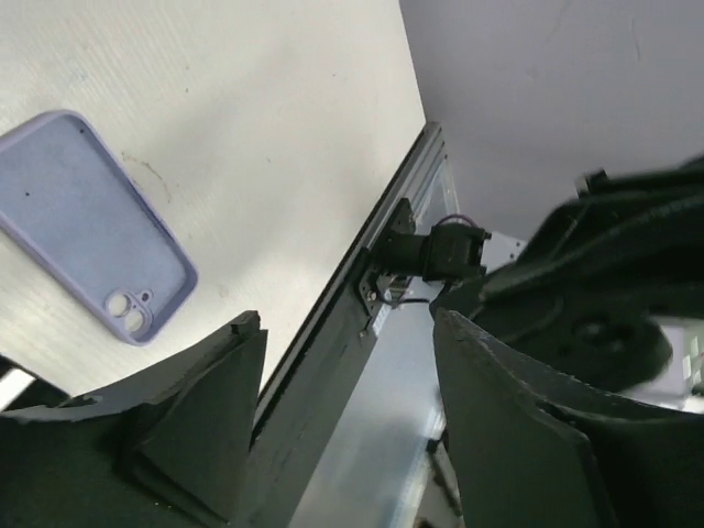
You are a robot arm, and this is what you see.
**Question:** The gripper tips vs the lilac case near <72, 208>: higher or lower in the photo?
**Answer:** lower

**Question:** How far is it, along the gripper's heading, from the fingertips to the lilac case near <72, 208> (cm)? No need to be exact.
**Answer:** 11 centimeters

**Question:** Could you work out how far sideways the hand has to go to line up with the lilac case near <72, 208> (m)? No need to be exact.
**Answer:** 0.17 meters to the left

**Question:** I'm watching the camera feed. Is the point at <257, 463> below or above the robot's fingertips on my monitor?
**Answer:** below

